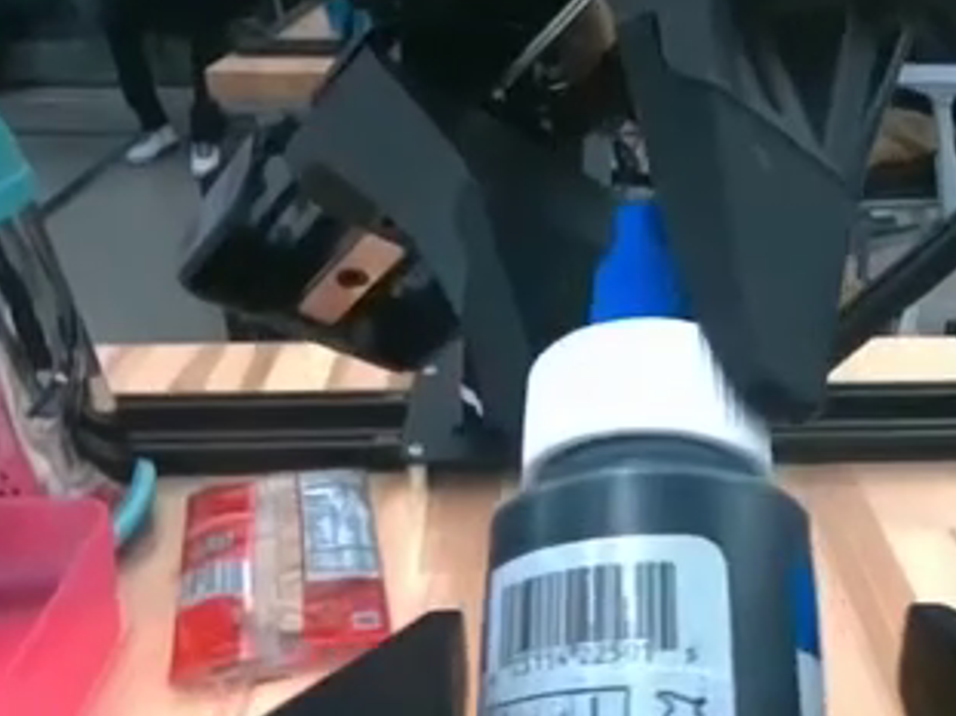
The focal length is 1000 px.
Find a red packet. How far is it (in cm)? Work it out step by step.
Position in the image: (281, 563)
Edges: (181, 589), (379, 564)
Size in the image = sqrt((379 - 181)**2 + (589 - 564)**2) = 200 px
True size ~ 10.1 cm
Distance = focal length * true size / size in the image = 1000 * 10.1 / 200 = 50.5 cm
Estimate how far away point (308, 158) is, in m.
0.156
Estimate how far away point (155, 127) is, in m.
4.094
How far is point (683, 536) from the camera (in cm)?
9.1
